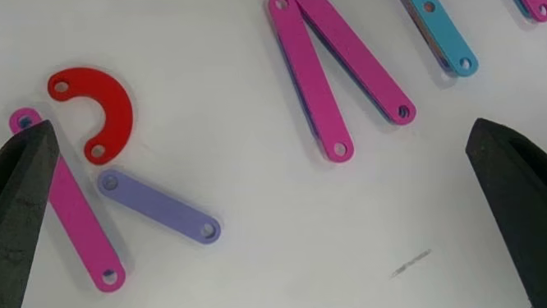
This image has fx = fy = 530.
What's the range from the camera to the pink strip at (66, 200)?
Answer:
323 millimetres
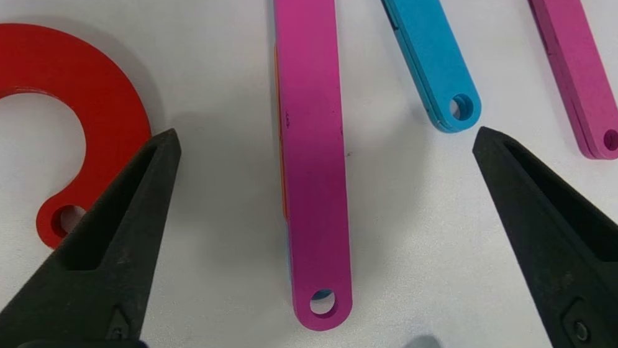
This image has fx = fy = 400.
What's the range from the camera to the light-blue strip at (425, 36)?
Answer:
141 millimetres
